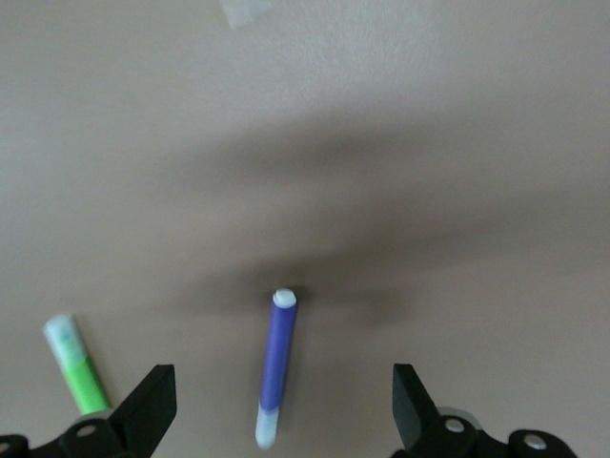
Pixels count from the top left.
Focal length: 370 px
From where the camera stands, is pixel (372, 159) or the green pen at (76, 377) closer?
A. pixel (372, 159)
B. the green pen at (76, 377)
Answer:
A.
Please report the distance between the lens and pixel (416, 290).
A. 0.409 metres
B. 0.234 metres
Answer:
B.
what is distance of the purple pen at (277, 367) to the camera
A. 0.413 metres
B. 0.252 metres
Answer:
B.
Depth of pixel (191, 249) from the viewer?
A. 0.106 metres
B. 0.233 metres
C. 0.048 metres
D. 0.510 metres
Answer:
B.
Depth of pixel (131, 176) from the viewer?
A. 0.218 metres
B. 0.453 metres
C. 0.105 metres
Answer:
A.
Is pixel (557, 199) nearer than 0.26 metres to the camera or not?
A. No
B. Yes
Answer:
B.
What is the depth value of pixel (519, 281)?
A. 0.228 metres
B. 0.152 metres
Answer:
A.
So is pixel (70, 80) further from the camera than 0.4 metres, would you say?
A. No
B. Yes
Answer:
A.
